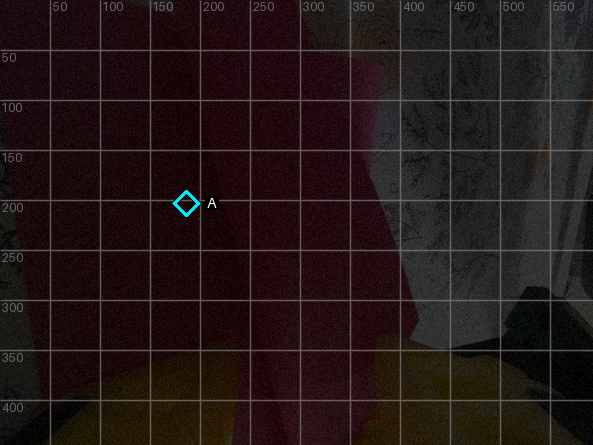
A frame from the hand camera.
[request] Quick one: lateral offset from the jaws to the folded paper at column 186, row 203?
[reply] 1.0 in left
